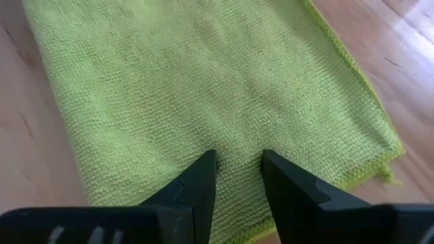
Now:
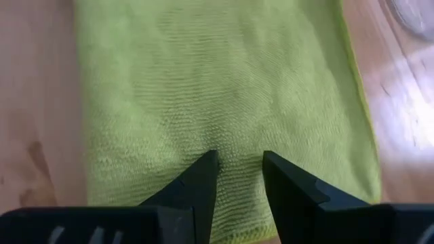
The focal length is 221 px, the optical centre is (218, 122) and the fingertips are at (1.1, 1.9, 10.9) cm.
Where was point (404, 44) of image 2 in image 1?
[395, 5]
